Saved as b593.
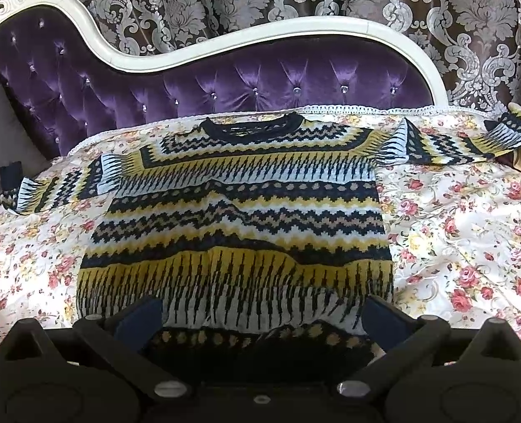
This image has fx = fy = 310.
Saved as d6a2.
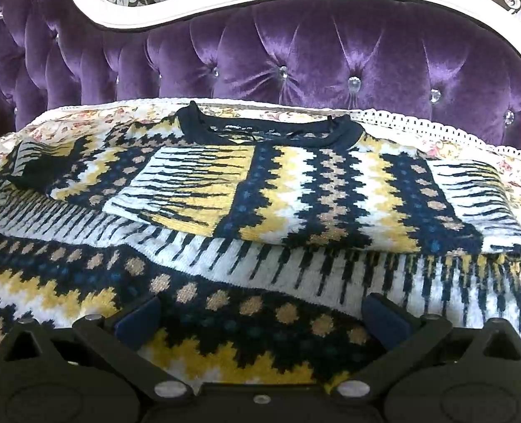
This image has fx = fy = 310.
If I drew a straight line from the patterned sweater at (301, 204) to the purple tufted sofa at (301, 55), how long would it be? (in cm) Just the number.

22.3

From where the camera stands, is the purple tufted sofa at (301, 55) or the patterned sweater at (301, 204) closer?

patterned sweater

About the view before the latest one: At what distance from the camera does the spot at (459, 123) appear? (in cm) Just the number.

49.6

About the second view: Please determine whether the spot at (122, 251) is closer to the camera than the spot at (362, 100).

yes

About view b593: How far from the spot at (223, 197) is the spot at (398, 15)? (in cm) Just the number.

51.1

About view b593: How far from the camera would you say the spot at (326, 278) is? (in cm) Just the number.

27.7

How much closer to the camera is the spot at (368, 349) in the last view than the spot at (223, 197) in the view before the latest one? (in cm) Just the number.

26.8

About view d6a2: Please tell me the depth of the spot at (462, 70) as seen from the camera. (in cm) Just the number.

25.9

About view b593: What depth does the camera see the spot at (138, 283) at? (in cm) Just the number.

31.2

